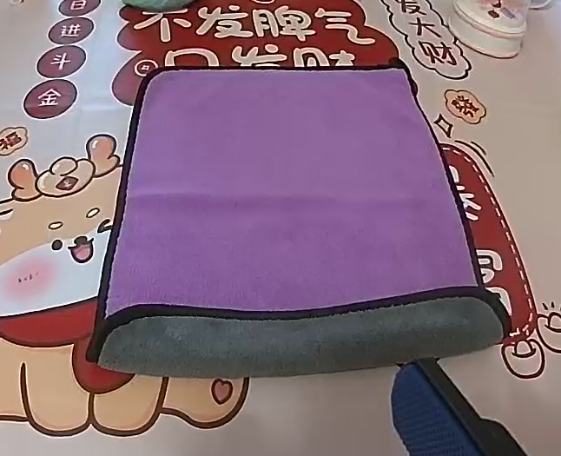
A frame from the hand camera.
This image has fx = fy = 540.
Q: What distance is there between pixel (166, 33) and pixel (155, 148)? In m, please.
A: 0.203 m
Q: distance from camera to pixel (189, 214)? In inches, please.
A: 16.5 in
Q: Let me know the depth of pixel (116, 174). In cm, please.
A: 44.2 cm
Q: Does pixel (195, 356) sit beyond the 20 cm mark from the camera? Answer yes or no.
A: Yes
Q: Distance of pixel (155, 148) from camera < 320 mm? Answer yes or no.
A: No
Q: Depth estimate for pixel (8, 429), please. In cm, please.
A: 29.7 cm
